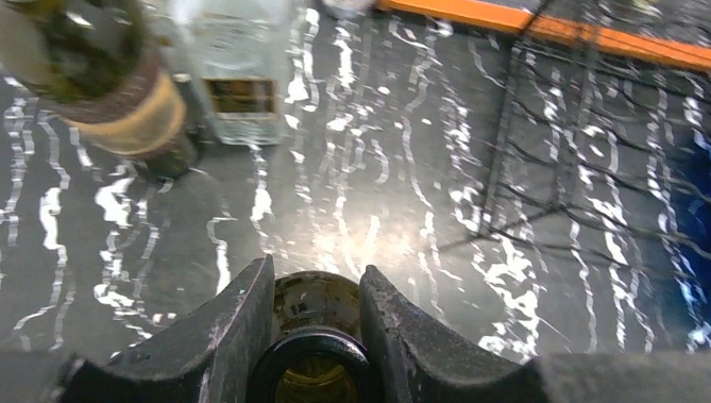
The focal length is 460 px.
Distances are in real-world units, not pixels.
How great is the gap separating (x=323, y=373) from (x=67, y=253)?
345mm

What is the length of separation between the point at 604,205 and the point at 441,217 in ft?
0.514

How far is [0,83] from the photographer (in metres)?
0.382

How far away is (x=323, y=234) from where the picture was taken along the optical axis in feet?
1.310

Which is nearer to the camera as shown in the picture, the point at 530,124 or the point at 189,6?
the point at 189,6

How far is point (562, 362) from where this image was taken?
1.39 inches

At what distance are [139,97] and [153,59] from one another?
0.022 m

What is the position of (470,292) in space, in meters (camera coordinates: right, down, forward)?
(0.100, 0.080, 0.408)

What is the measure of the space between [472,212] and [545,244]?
0.073 metres

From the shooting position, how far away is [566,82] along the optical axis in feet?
1.516

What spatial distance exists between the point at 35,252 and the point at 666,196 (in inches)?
22.44

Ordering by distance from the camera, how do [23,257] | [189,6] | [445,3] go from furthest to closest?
1. [445,3]
2. [23,257]
3. [189,6]

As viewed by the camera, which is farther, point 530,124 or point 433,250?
point 530,124

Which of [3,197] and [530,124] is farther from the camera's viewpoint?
[530,124]

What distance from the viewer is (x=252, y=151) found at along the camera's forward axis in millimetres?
404

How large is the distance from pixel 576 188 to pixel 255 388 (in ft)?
1.359

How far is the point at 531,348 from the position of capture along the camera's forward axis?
406 millimetres

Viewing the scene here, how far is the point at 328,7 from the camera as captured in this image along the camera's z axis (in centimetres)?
43.1

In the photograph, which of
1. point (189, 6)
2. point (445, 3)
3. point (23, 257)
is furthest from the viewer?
point (445, 3)

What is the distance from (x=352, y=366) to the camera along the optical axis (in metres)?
0.104

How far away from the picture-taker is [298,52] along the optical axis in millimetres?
428

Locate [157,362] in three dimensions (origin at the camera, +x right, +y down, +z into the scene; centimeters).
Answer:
(-3.0, 2.4, 6.7)

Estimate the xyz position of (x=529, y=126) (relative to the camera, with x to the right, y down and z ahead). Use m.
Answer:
(0.164, -0.071, 0.447)
